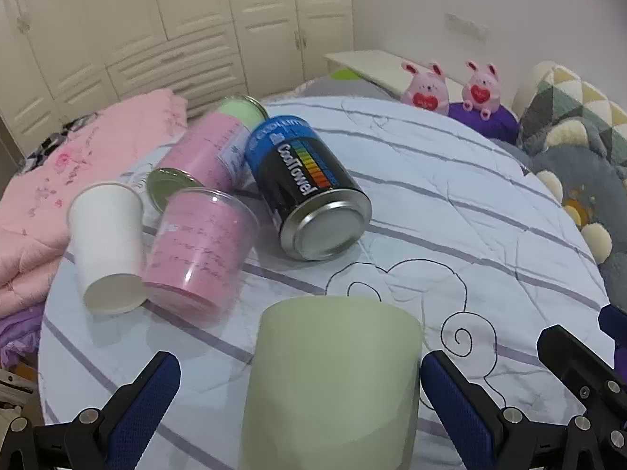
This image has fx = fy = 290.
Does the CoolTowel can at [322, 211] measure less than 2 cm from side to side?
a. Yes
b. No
b
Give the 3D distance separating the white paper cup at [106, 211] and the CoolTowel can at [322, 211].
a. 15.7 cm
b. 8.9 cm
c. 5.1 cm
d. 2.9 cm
a
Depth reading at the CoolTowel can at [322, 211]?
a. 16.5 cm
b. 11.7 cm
a
